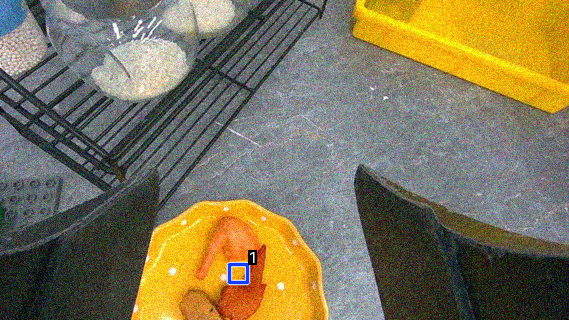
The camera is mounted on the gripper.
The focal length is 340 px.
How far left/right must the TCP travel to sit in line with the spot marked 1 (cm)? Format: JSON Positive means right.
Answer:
{"right_cm": -2.2}
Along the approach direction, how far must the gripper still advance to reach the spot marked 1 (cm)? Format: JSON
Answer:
{"value_cm": 3.0}
